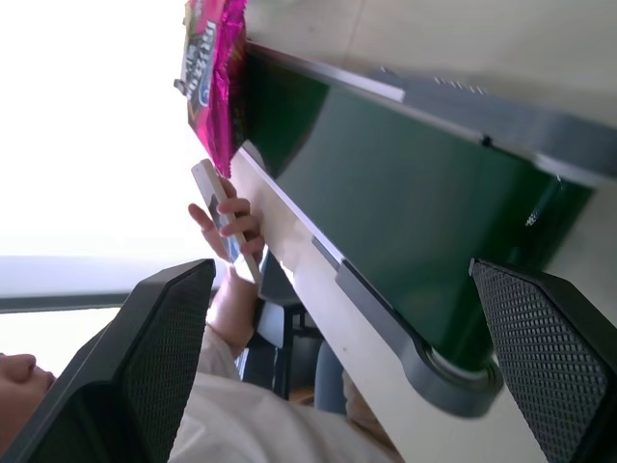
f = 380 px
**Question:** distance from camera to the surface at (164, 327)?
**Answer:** Around 7.2 centimetres.

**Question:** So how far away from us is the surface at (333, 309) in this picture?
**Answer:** Around 32.3 centimetres.

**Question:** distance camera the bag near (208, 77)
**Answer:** Around 29.1 centimetres.

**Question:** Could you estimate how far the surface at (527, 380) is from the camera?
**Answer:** Around 7.6 centimetres.

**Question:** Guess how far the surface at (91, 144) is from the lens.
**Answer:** Around 86.5 centimetres.

